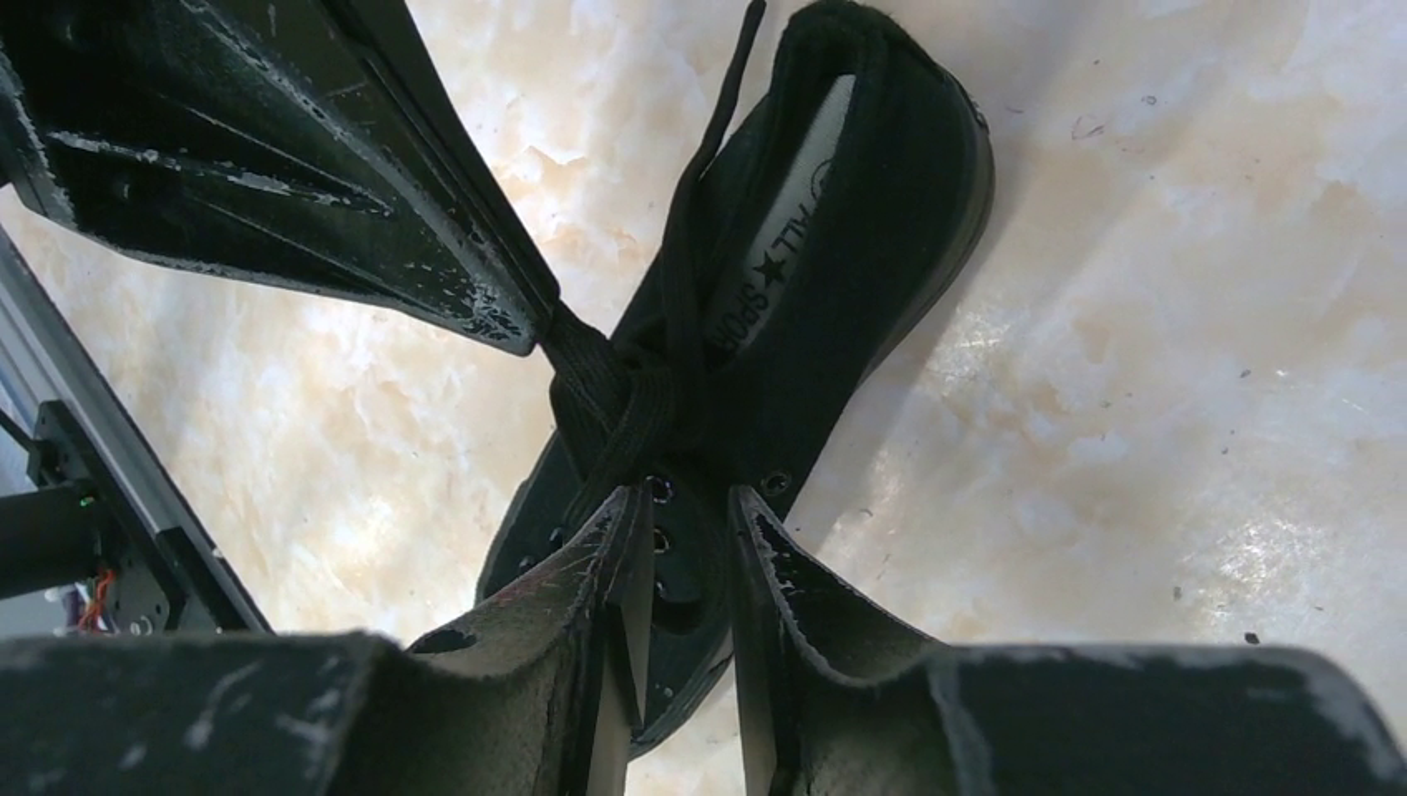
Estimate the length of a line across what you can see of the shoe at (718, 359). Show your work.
Actual size ≈ 6.4 cm
Edges: (629, 307), (832, 427)
Size in pixels = √((832 − 629)² + (427 − 307)²) = 236 px
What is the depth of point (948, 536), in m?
0.20
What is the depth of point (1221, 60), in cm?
15.7
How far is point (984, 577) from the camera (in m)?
0.20
